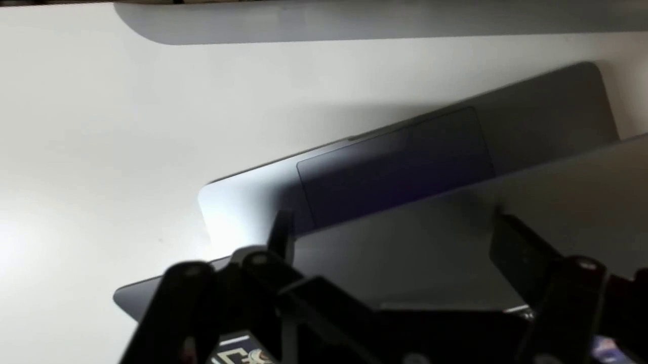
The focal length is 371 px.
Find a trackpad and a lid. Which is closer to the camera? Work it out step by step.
Trackpad: at (399, 167), depth ≈ 28.0 cm
Lid: at (405, 262), depth ≈ 17.6 cm
Compare the depths: 17.6 < 28.0
Answer: lid
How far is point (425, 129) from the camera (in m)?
0.276
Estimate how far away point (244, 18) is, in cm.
28.9
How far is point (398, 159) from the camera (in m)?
0.279
